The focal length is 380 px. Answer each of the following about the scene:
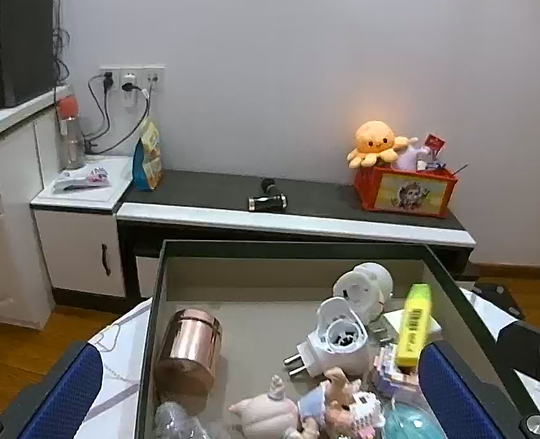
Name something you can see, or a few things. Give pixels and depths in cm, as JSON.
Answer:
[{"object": "copper can", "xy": [189, 353], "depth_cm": 25.0}, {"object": "white plug lamp", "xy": [338, 341], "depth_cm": 27.9}, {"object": "blue dress", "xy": [312, 402], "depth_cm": 23.0}, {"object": "yellow highlighter", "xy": [412, 325], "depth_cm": 30.6}, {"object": "shallow dark-rimmed tray", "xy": [148, 359], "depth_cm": 23.9}]

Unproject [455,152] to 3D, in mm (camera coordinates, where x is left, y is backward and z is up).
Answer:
(-749, -1403, 275)

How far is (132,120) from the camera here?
1.292 m

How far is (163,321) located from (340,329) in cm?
15.0

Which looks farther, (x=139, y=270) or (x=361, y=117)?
(x=361, y=117)

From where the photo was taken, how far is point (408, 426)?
0.248 metres

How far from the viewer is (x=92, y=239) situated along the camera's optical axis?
3.625ft

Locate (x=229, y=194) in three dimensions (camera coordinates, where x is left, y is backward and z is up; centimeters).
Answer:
(13.3, -126.3, 8.4)

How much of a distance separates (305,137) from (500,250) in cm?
113.3

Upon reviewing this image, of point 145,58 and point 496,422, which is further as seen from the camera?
point 145,58

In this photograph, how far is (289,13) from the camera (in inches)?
45.49

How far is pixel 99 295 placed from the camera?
1221 millimetres

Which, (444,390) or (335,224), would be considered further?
(335,224)

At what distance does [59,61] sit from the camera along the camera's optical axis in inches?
46.31

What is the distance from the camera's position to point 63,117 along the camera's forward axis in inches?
45.12

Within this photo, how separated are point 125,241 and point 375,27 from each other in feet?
3.618

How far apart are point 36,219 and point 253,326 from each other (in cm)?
103.0

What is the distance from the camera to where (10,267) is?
97.9 cm
